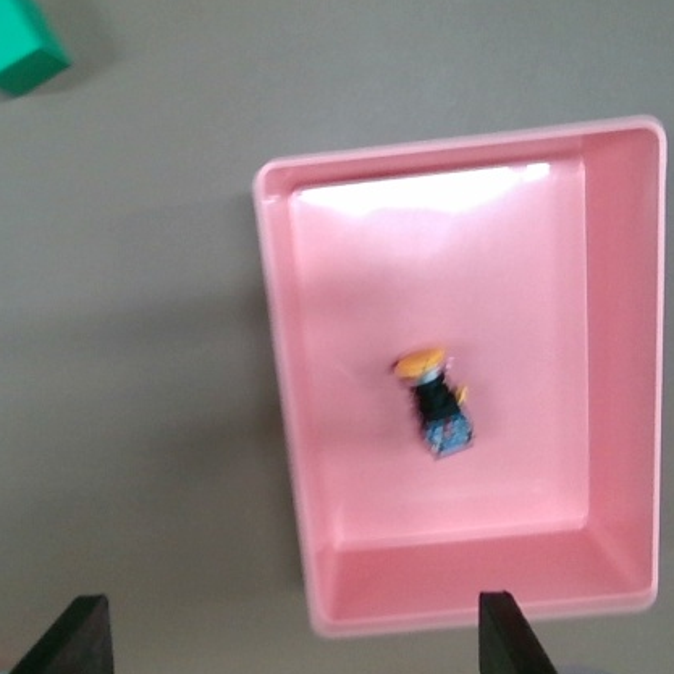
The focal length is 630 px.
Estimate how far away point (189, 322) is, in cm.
48.8
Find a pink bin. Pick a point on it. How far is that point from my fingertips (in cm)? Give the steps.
Where the fingertips would meet: at (295, 603), depth ≈ 16.4 cm
Pink bin: at (506, 251), depth ≈ 46.8 cm
Forward = object depth − fingertip depth = 46.8 − 16.4 = 30.4 cm
Right of the fingertips ≈ 13.8 cm
Down from the fingertips ≈ -15.3 cm
Straight-line distance = √(forward² + right² + down²) = √(30.4² + 13.8² + (-15.3)²) = 36.7 cm
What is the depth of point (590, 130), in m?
0.368
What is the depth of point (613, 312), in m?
0.439
